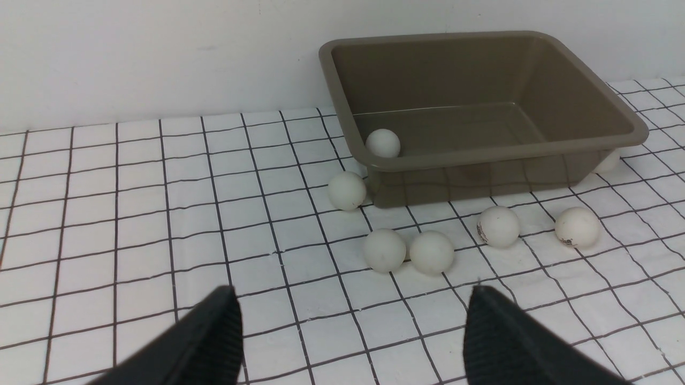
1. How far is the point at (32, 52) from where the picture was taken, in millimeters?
509 mm
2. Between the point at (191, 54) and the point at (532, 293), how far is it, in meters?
0.441 m
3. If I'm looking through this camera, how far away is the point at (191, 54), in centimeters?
55.1 cm
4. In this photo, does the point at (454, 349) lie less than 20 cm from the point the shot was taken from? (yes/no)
no
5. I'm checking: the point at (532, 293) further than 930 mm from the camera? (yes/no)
no
